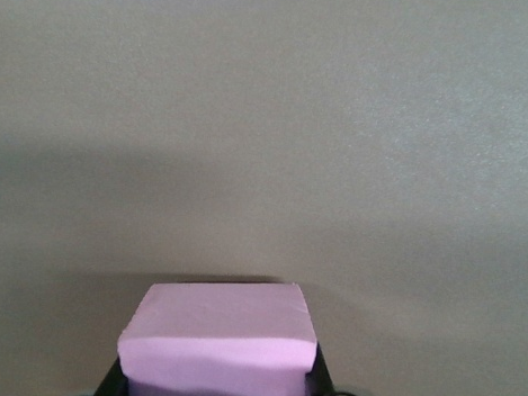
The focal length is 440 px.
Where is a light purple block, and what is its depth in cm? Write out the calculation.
Position in the image: (217, 356)
Edges: (126, 376), (303, 376)
Span in pixels = 303 - 126 = 177 px
Physical span ~ 5.3 cm
Distance from the camera = focal length * physical span / span in pixels = 440 * 5.3 / 177 = 13.2 cm
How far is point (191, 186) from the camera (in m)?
0.197
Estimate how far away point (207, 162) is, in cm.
19.5
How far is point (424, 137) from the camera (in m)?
0.191
